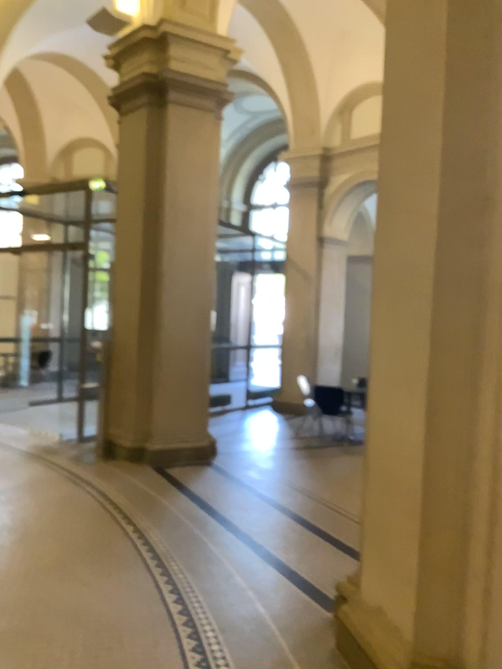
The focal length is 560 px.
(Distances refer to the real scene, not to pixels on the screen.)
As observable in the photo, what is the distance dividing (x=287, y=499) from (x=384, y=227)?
10.1 ft

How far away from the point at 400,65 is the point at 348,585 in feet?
8.28

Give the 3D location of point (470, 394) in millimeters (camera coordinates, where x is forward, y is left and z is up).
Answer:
(2211, -867, -265)

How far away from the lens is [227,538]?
4.11 meters

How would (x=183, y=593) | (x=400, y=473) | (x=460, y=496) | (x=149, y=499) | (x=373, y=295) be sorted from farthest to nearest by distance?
1. (x=149, y=499)
2. (x=183, y=593)
3. (x=373, y=295)
4. (x=400, y=473)
5. (x=460, y=496)

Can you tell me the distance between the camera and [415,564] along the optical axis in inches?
89.6

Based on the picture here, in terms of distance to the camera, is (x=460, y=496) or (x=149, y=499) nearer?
(x=460, y=496)

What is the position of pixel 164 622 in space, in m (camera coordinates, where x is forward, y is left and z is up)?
(2.94, 0.45, -1.54)

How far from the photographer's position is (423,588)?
227cm

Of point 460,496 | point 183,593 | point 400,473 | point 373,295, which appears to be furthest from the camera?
point 183,593

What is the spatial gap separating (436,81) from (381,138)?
487 mm

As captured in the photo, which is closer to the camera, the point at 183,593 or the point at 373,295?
the point at 373,295

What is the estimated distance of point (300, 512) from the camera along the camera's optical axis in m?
4.69

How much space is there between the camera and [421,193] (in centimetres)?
238

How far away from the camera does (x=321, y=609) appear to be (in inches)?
125

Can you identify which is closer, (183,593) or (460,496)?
(460,496)

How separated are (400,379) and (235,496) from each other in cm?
290

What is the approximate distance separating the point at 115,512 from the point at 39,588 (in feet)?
4.08

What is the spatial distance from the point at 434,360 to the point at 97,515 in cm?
318

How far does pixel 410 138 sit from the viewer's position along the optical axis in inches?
97.9

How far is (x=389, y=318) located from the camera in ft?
8.49

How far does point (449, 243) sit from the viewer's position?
7.42 feet

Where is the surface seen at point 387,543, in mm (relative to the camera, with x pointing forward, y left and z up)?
(2535, -617, -975)
